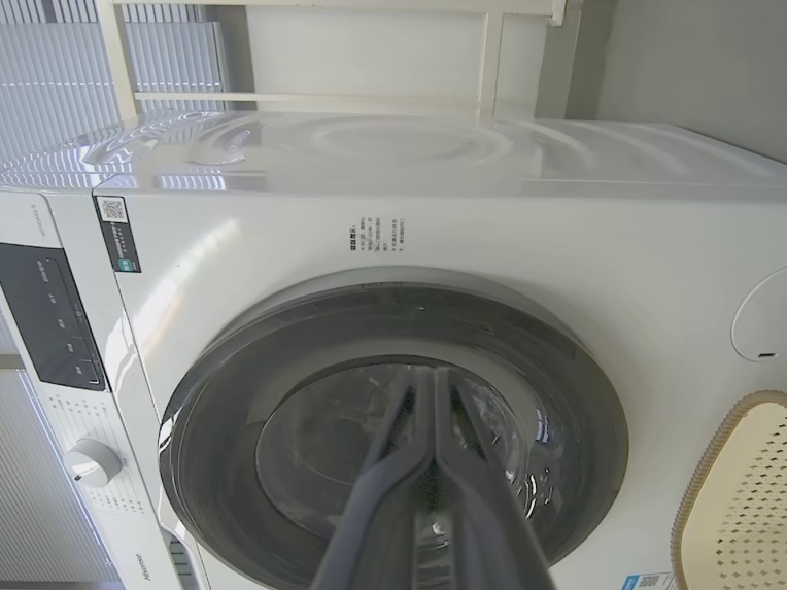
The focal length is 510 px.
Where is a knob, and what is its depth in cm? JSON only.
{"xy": [91, 461], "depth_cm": 51.0}
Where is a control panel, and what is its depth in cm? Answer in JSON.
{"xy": [42, 315], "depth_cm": 44.5}
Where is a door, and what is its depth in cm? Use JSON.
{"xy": [223, 424], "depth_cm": 46.1}
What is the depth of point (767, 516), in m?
0.523
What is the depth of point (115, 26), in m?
0.963
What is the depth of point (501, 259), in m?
0.426
